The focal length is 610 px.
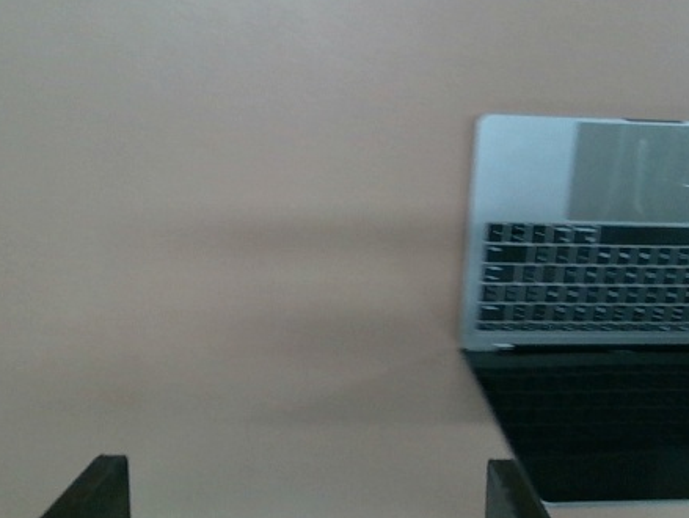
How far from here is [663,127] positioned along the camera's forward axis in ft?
1.68

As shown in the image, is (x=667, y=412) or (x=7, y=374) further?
(x=7, y=374)

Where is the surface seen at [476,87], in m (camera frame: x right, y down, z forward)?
(0.108, -0.142, 0.495)

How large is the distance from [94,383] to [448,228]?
34.5 cm

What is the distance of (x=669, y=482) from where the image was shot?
0.40m

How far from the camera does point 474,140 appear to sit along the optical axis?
50.8cm

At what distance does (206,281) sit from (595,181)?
34.7cm

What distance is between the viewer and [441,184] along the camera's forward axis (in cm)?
51.7

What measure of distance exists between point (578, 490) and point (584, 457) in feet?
0.12

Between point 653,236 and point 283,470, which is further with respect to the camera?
point 283,470

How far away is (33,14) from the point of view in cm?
45.9

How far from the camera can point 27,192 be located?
49.8cm

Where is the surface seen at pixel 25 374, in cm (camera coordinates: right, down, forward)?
(-28.4, 10.3, 54.4)

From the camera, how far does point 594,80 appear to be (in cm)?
49.9

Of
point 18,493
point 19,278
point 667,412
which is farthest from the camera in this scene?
point 18,493

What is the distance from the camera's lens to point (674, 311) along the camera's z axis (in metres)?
0.56

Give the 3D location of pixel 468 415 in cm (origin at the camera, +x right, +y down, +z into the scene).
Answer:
(11.8, 14.9, 58.3)

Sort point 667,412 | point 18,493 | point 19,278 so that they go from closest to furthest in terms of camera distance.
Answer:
point 667,412
point 19,278
point 18,493

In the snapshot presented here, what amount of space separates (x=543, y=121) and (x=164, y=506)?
499 millimetres

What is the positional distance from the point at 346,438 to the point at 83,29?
42.0cm

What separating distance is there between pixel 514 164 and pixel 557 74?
0.08 m

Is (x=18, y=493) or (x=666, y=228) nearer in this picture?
(x=666, y=228)

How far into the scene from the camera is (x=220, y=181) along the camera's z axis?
50.5cm
